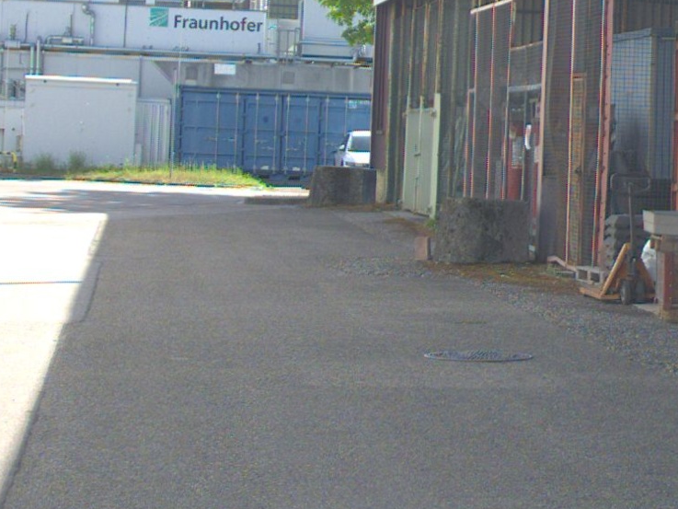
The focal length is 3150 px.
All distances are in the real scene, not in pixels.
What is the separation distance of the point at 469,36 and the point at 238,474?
38.0 metres

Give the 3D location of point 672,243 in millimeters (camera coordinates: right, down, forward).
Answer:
(2926, -91, 27627)

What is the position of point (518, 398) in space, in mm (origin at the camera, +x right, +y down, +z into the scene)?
(1016, 810, 17888)

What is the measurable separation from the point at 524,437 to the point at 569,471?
61.3 inches

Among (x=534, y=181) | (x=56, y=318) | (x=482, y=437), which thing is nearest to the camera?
(x=482, y=437)

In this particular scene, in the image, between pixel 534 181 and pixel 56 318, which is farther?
pixel 534 181

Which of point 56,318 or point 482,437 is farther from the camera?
point 56,318

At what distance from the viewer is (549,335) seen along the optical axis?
2315 centimetres

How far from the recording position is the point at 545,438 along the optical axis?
15.6 meters

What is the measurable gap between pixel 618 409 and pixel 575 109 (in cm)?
1786

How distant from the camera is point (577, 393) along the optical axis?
59.8 feet

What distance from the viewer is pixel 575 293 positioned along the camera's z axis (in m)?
28.8

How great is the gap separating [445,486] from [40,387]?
199 inches

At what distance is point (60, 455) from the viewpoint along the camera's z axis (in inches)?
573

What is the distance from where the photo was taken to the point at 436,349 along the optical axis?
70.7ft

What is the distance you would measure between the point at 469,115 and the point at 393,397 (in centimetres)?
3388

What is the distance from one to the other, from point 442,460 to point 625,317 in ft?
36.8

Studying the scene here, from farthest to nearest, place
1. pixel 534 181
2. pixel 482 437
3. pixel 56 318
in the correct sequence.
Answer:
pixel 534 181
pixel 56 318
pixel 482 437

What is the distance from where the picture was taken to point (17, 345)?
21067 mm

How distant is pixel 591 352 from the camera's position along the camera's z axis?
21.2 metres

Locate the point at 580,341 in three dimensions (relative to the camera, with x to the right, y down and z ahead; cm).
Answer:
(175, 62, 2273)

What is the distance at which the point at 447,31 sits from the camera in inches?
2159
